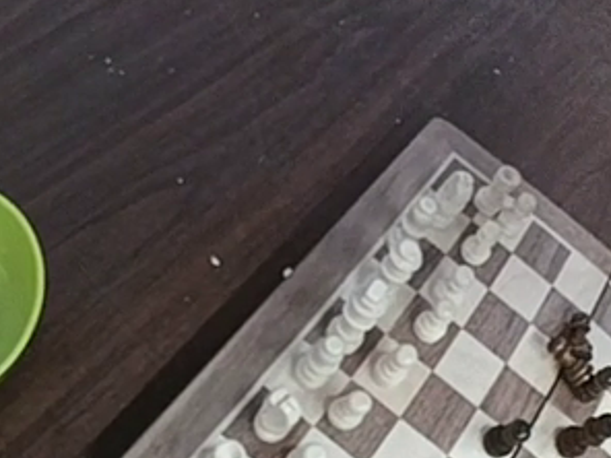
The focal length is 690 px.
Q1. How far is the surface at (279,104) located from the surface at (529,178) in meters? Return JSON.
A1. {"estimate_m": 0.172}

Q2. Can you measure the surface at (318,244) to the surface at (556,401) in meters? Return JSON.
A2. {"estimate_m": 0.150}

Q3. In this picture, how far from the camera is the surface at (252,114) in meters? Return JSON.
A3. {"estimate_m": 0.421}

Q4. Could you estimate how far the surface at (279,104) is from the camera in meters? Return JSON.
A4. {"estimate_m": 0.430}

